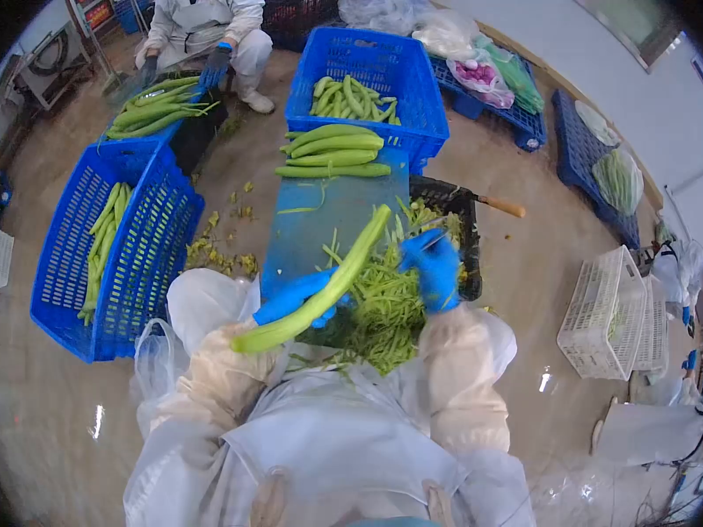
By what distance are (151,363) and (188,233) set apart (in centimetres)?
51.2

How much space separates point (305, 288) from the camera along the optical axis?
40.2cm

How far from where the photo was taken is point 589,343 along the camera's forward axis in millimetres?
823

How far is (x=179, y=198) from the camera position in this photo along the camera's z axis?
0.80m

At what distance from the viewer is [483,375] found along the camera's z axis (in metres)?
0.37

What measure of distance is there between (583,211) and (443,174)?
102.8cm

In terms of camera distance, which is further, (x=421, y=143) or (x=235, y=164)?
(x=235, y=164)

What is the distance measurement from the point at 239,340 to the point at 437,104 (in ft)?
2.94

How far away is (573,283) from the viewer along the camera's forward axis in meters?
1.09

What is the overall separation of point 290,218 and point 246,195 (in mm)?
493

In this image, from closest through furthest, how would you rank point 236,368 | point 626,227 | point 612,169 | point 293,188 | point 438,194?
1. point 236,368
2. point 293,188
3. point 438,194
4. point 612,169
5. point 626,227

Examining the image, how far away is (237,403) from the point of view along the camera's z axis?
336 millimetres

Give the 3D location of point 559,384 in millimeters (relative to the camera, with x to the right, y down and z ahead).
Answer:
(1065, 594, 961)

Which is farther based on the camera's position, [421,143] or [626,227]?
[626,227]

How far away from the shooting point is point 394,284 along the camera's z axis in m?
0.61

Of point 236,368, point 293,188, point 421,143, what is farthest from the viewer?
point 421,143

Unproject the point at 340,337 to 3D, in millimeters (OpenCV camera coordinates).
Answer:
(-34, 232, 831)

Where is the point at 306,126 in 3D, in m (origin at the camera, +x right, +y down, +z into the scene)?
(-0.125, -0.382, 0.675)

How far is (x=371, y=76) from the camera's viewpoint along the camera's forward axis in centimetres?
113.6

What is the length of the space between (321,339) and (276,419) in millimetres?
594

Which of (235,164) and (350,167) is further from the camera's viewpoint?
(235,164)

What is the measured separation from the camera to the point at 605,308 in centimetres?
77.5

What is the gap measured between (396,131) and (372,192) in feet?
0.71
